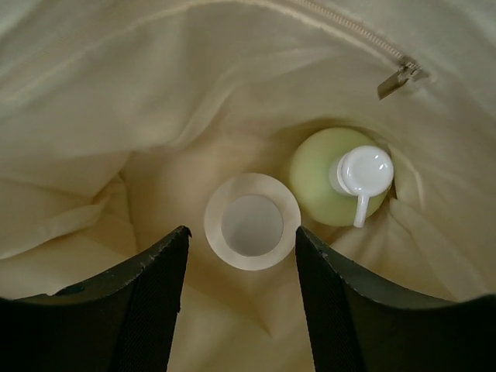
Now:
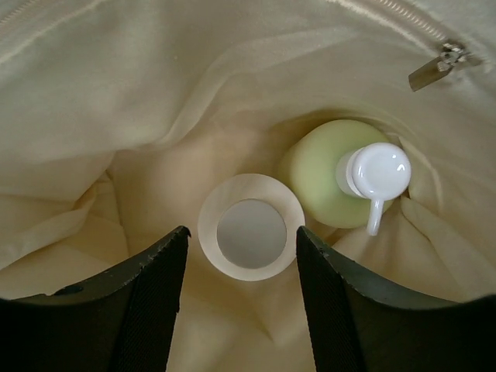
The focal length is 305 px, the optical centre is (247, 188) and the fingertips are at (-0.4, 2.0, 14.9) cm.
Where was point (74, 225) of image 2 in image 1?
[91, 218]
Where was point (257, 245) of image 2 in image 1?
[257, 234]
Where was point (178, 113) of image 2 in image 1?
[190, 118]
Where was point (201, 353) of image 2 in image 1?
[203, 341]
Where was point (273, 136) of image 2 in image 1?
[274, 143]
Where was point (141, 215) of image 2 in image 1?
[150, 214]
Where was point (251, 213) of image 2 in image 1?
[252, 206]
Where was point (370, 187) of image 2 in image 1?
[357, 184]
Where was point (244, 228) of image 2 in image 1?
[246, 219]
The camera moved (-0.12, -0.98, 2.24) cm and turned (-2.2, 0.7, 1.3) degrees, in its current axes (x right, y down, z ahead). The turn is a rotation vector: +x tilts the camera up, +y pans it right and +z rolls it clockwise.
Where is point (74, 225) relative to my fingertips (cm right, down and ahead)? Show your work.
In image 1: (91, 218)
Lens distortion: small
With the camera's turn undone = (91, 218) rotated by (2.2, -0.7, -1.3) degrees = (87, 210)
Disparity in y = 210 − 225 = -15 px
Pixels from centre = 210 − 188 = 22 px
Depth = (focal length × move down − pixels from centre × move ahead) / disparity = (305 × (-0.98) − 22 × 2.24) / (-15) = (-298.9 − 49.28) / (-15) = -348.18 / (-15) = 23.2 cm
Right of the camera ≈ -13.4 cm
Down from the camera ≈ 2.9 cm
Offset = (right, down, depth) − fingertips = (-13.4, 2.9, 23.2) − (-0.4, 2.0, 14.9) = (-13.0, 0.9, 8.3) cm
Between the fingers? no
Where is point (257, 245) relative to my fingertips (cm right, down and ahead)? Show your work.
In image 1: (257, 234)
Lens distortion: small
With the camera's turn undone = (257, 234) rotated by (2.2, -0.7, -1.3) degrees = (254, 222)
Disparity in y = 222 − 245 = -23 px
Pixels from centre = 222 − 188 = 34 px
Depth = (focal length × move down − pixels from centre × move ahead) / disparity = (305 × (-0.98) − 34 × 2.24) / (-23) = (-298.9 − 76.16) / (-23) = -375.06 / (-23) = 16.3 cm
Right of the camera = (x − centre x) × depth / focal length = (257 − 247) × 16.3 / 305 = 0.5 cm
Down from the camera = (y − centre y) × depth / focal length = (245 − 188) × 16.3 / 305 = 3.0 cm
Offset = (right, down, depth) − fingertips = (0.5, 3.0, 16.3) − (-0.4, 2.0, 14.9) = (0.9, 1.0, 1.4) cm
Between the fingers? maybe
